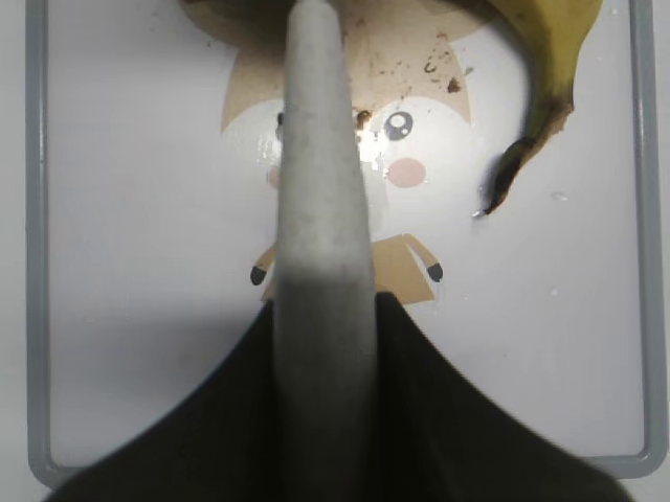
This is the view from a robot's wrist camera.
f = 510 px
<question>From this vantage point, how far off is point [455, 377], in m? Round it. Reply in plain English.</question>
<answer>Relative to the camera, point [455, 377] sits at a depth of 0.08 m.</answer>
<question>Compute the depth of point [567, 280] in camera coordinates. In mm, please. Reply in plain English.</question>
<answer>Point [567, 280] lies at roughly 181 mm from the camera.</answer>
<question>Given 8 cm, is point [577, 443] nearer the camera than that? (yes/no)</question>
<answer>No</answer>
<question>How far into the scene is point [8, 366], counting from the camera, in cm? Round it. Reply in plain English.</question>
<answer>The camera is separated from point [8, 366] by 19 cm.</answer>
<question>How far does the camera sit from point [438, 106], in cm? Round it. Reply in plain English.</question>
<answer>Point [438, 106] lies at roughly 18 cm from the camera.</answer>
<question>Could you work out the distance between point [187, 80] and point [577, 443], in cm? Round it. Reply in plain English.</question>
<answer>Measured in 3D, the distance from point [187, 80] to point [577, 443] is 19 cm.</answer>
